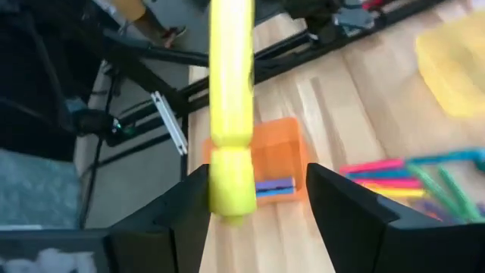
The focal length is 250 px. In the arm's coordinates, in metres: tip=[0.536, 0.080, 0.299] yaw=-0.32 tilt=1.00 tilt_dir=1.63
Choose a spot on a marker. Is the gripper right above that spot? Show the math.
Marker: pixel (231, 114)
Going straight down, the gripper lands at: (264, 176)
Gap right in the picture ≈ 0.001 m
Gap up in the picture ≈ 0.016 m
Picture right, in the arm's axes = (cos(yaw), sin(yaw)) = (cos(-0.32), sin(-0.32)) = (0.949, -0.315)
Picture up, in the arm's axes = (-sin(yaw), cos(yaw)) = (0.315, 0.949)
Move = gap right * picture right + gap up * picture up = 0.001 * (0.949, -0.315) + 0.016 * (0.315, 0.949) = (0.006, 0.015) m
Goal = tip + move = (0.536, 0.080) + (0.006, 0.015) = (0.542, 0.095) m
Distance to move = sqrt(0.006^2 + 0.015^2) = 0.016 m
Lined up (within 0.02 m)? 0.016 < 0.02, so yes
